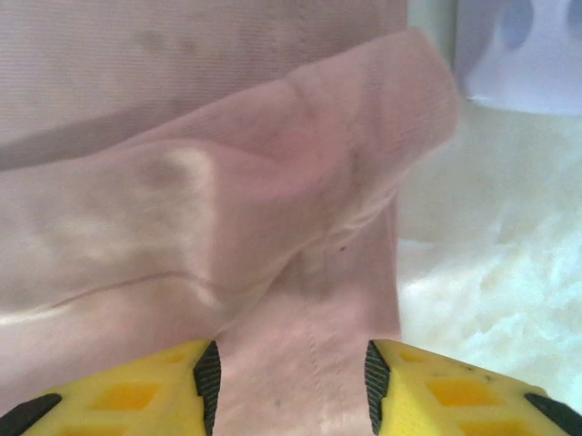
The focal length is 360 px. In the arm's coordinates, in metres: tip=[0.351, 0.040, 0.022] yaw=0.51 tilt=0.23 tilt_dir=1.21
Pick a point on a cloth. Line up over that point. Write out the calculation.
Cloth: at (237, 222)
Going straight down, the gripper lands at: (285, 327)
Gap right in the image ≈ -0.014 m
Gap up in the image ≈ 0.035 m
Image right, in the arm's axes = (cos(yaw), sin(yaw)) = (cos(0.51), sin(0.51)) = (0.873, 0.488)
Image up, in the arm's axes = (-sin(yaw), cos(yaw)) = (-0.488, 0.873)
Move = gap right · image right + gap up · image up = -0.014 · (0.873, 0.488) + 0.035 · (-0.488, 0.873) = (-0.029, 0.024) m
Goal = tip + move = (0.351, 0.040) + (-0.029, 0.024) = (0.322, 0.064) m
Length of the move = √((-0.029)² + 0.024²) = 0.038 m
Lined up before the move (within 0.02 m)? 0.038 ≥ 0.02, so no
